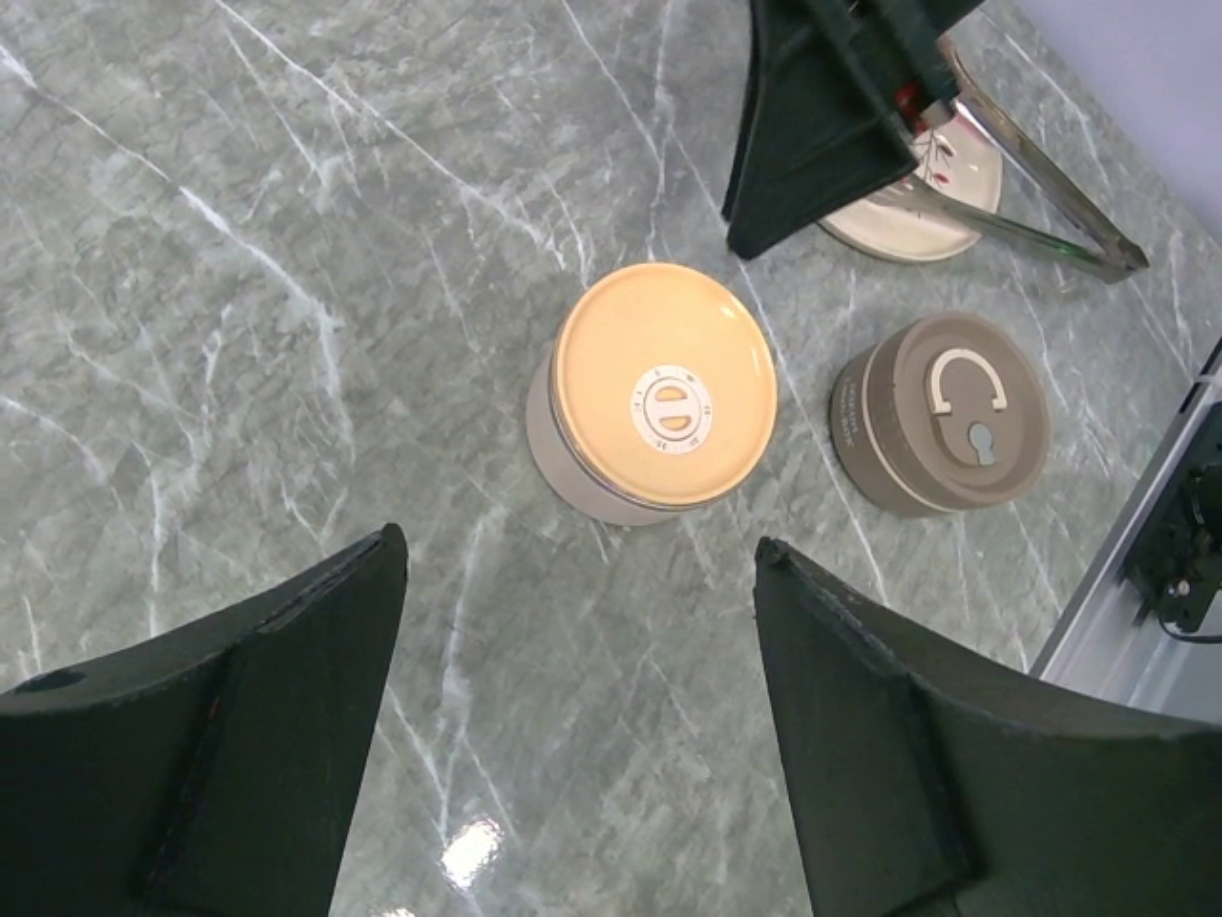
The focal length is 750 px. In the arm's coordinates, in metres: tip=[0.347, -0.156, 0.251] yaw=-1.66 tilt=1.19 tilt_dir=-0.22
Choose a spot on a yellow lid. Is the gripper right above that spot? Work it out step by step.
Yellow lid: pixel (663, 377)
Where the gripper would land: (447, 626)
Error right in the picture ≈ 0.084 m
Error up in the picture ≈ 0.114 m
Picture right, in the arm's axes = (cos(yaw), sin(yaw)) = (cos(-1.66), sin(-1.66)) = (-0.089, -0.996)
Picture up, in the arm's axes = (-sin(yaw), cos(yaw)) = (0.996, -0.089)
Move = error right * picture right + error up * picture up = 0.084 * (-0.089, -0.996) + 0.114 * (0.996, -0.089) = (0.106, -0.094) m
New position = tip + move = (0.347, -0.156) + (0.106, -0.094) = (0.453, -0.250) m
Length of the move = sqrt(0.106^2 + (-0.094)^2) = 0.142 m
Lined up (within 0.02 m)? 0.142 >= 0.02, so no
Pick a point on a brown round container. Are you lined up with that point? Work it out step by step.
Brown round container: pixel (940, 411)
Where the gripper would land: (447, 626)
Error right in the picture ≈ 0.255 m
Error up in the picture ≈ 0.122 m
Picture right, in the arm's axes = (cos(yaw), sin(yaw)) = (cos(-1.66), sin(-1.66)) = (-0.089, -0.996)
Picture up, in the arm's axes = (-sin(yaw), cos(yaw)) = (0.996, -0.089)
Move = error right * picture right + error up * picture up = 0.255 * (-0.089, -0.996) + 0.122 * (0.996, -0.089) = (0.099, -0.265) m
New position = tip + move = (0.347, -0.156) + (0.099, -0.265) = (0.446, -0.421) m
Length of the move = sqrt(0.099^2 + (-0.265)^2) = 0.283 m
Lined up (within 0.02 m)? 0.283 >= 0.02, so no
